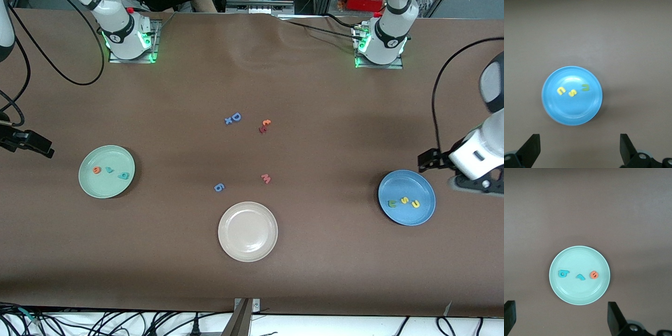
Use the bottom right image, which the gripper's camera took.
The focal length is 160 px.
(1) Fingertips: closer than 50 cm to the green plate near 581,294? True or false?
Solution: True.
